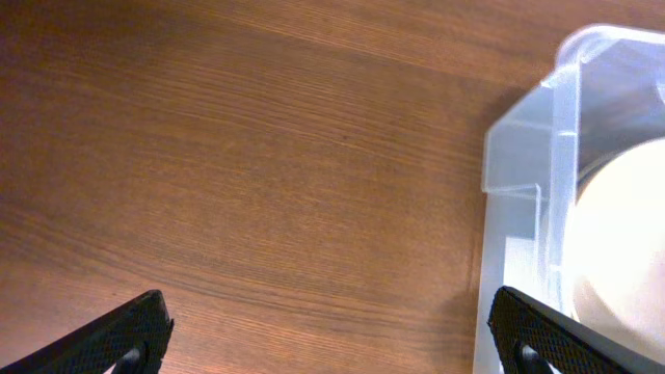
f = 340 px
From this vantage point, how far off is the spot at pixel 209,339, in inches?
approximately 12.1 in

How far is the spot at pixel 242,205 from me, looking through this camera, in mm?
approximately 325 mm

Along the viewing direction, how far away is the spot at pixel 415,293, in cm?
approximately 32.1 cm

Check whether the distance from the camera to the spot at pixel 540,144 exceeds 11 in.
no

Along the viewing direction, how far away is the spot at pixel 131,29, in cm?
approximately 34.6 cm

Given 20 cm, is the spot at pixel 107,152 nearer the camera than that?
no

